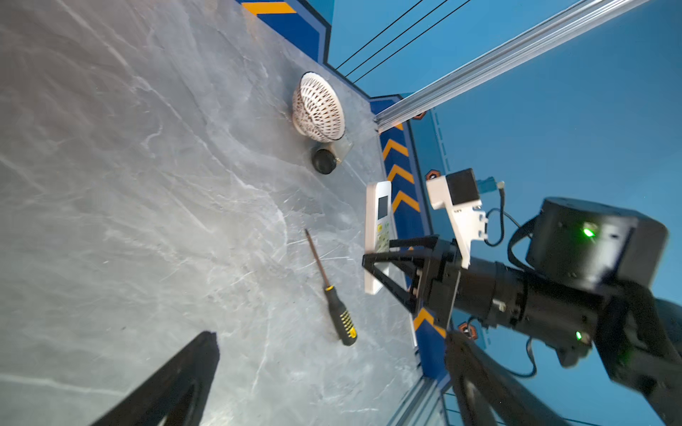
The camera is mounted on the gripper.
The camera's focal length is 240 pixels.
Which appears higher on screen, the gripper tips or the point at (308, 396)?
The gripper tips.
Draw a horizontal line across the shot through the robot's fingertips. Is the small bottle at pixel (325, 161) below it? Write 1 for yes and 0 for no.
0.
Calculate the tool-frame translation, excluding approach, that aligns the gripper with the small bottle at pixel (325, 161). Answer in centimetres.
Left by 1 cm / down by 3 cm.
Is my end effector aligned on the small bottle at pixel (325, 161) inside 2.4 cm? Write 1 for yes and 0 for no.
0
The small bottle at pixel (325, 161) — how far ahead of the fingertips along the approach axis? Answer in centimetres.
36 cm.
